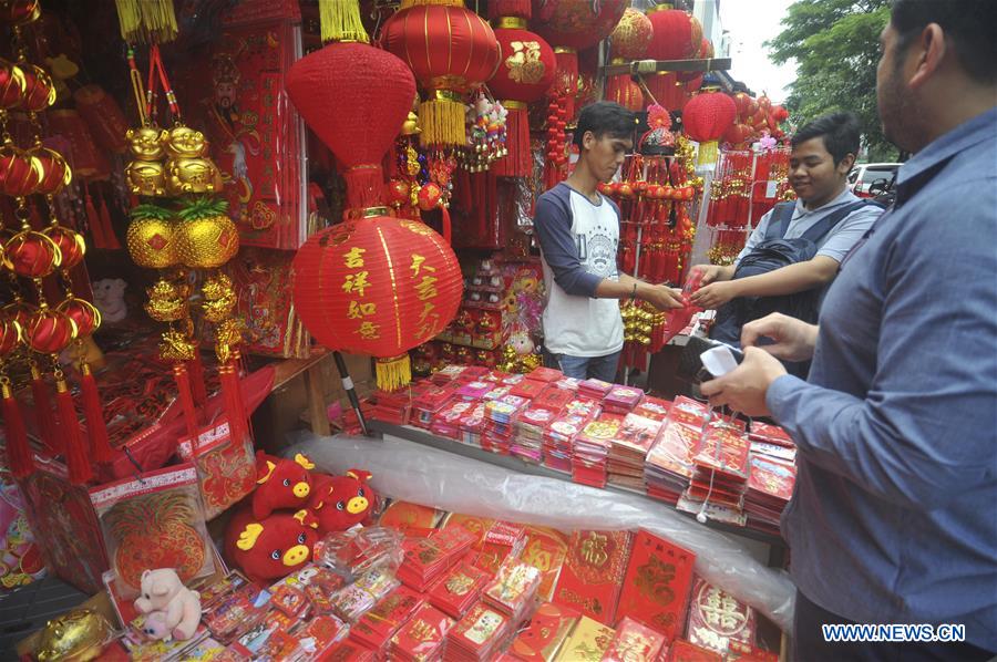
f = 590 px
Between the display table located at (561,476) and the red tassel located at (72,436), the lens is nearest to the red tassel.
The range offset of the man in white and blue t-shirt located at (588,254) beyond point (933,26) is 980 mm.
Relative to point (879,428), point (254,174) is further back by 643 mm.
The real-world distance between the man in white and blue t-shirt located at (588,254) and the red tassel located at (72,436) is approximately 1196 mm.
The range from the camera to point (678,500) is 1098 mm.
